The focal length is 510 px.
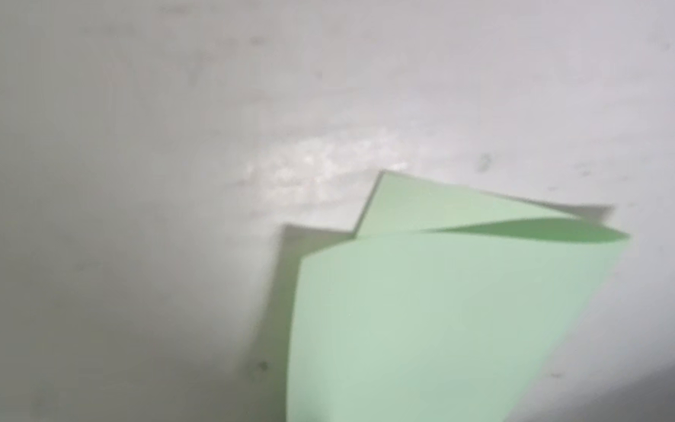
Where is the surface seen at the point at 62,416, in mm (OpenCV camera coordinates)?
(-39, 27, 72)

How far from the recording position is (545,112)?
7.2cm

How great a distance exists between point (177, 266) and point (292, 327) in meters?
0.02

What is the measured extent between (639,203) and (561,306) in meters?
0.02

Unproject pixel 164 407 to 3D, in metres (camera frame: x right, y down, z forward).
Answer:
(-0.027, 0.028, 0.079)

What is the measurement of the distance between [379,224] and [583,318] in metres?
0.06

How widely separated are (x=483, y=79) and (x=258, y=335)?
47 millimetres

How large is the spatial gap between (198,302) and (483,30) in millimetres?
49

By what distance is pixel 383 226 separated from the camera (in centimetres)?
7.2

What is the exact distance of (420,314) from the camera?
8.6 cm

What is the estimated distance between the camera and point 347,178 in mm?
66

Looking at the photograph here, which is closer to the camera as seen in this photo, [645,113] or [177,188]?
[177,188]

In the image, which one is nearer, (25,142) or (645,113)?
(25,142)

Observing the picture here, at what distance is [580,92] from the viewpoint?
0.07m

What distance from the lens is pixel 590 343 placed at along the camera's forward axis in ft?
0.38

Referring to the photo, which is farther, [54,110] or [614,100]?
[614,100]

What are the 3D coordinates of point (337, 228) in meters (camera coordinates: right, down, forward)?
(0.000, 0.002, 0.070)

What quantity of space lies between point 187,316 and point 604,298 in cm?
8.3

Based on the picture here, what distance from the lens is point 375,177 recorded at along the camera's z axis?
0.07 metres

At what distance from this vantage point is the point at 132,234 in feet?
0.20

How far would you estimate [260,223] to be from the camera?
0.07 meters
